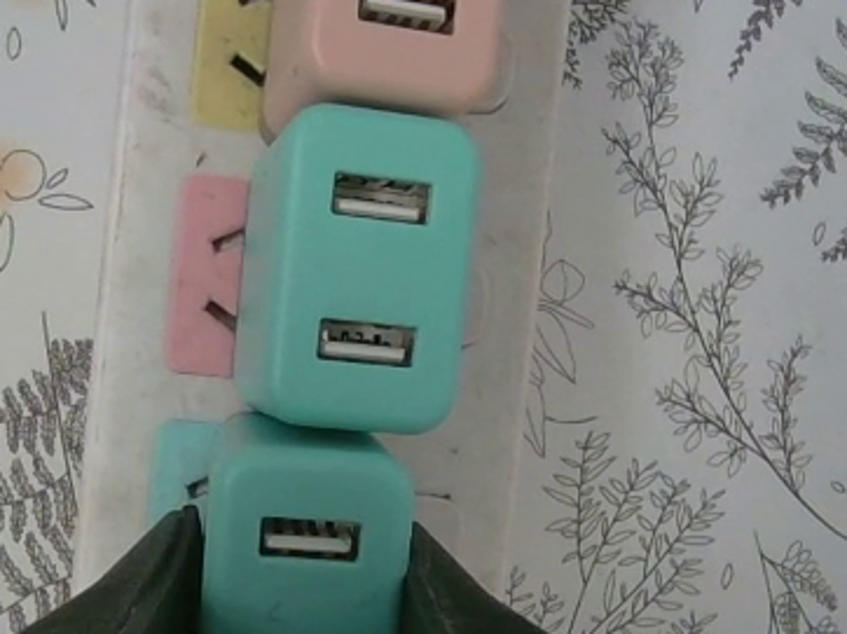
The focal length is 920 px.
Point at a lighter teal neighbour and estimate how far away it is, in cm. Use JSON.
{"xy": [368, 293], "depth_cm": 12.1}
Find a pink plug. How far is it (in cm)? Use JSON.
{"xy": [389, 3], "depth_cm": 12.1}
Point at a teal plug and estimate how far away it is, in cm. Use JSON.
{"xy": [300, 562], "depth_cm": 12.2}
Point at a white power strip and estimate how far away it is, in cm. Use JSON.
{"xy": [529, 216], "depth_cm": 17.5}
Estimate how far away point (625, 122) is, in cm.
19.8
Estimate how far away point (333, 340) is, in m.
0.12
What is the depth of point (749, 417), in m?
0.21
